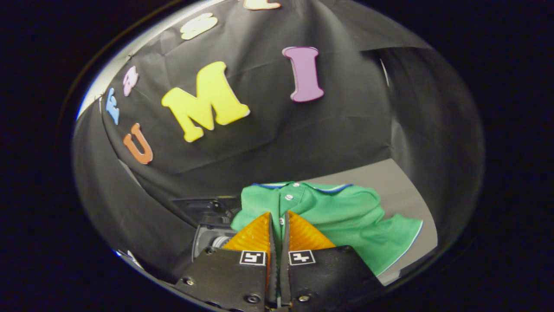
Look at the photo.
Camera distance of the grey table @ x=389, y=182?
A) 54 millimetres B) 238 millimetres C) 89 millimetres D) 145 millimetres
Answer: B
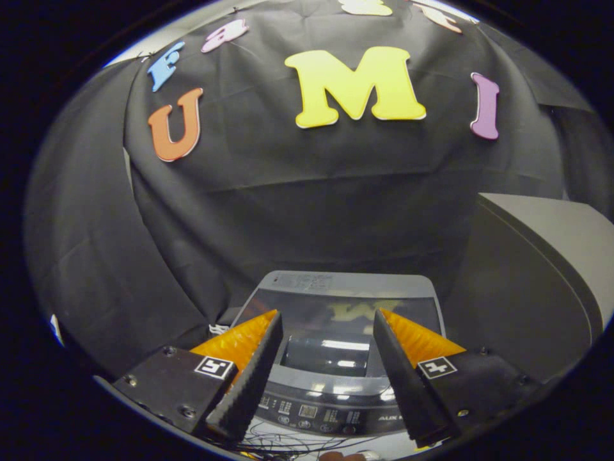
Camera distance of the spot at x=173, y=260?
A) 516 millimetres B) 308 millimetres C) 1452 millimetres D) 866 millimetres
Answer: D
